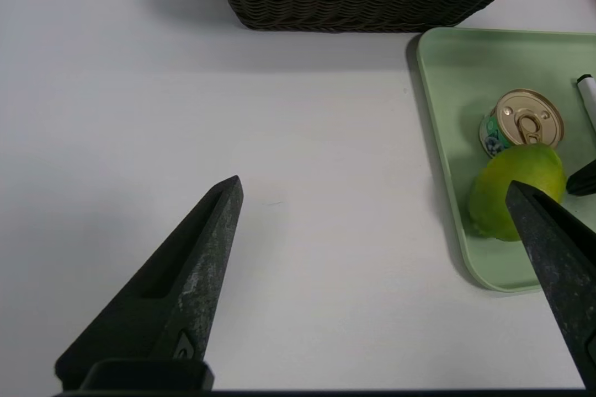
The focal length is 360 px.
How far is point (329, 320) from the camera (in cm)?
26.1
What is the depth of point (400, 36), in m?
0.369
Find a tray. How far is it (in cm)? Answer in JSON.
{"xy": [479, 64], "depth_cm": 37.2}
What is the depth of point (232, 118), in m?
0.303
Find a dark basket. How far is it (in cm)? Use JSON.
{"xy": [315, 15], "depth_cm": 32.3}
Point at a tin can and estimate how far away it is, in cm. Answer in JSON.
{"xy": [523, 122], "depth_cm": 31.3}
